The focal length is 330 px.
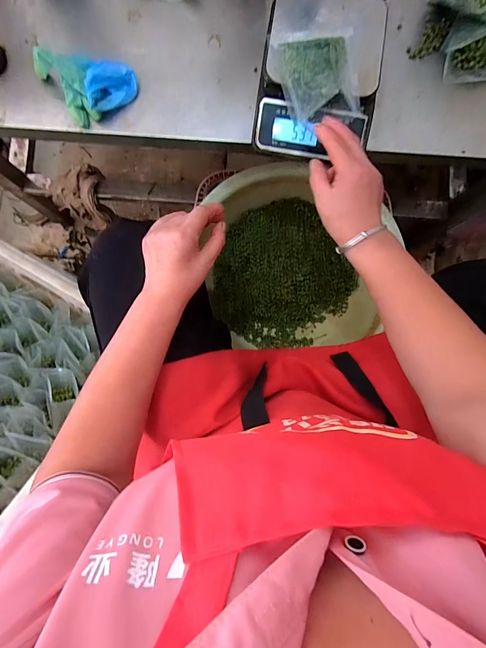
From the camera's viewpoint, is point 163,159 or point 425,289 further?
point 163,159

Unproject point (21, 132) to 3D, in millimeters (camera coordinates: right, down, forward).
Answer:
(-320, -277, 475)

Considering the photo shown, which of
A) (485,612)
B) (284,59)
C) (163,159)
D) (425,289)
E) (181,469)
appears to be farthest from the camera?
(163,159)

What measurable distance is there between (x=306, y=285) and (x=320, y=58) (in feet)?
1.191

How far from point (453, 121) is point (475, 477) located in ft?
1.618

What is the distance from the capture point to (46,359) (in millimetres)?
558

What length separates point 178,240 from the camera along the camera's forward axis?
0.346m

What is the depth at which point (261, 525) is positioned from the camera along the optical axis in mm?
189

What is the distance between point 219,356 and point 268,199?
1.195 ft

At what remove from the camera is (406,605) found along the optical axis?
141mm

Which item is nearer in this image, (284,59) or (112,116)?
(284,59)

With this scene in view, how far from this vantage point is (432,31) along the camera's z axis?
480mm

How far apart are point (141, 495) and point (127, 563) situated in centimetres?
5.2

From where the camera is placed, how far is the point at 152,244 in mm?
370

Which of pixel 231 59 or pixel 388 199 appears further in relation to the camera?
pixel 388 199

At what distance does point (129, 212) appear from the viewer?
2.970 ft

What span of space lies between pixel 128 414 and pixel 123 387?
0.027 meters

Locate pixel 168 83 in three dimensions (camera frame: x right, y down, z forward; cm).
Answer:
(-10.5, -34.0, 46.5)

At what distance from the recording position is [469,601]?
0.147 metres

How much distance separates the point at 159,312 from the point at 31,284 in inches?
14.55

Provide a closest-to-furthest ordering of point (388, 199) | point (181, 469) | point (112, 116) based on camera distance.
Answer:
point (181, 469), point (112, 116), point (388, 199)

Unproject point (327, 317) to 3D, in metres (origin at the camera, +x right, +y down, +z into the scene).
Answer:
(0.178, -0.014, 0.688)

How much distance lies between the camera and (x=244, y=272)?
0.648 metres
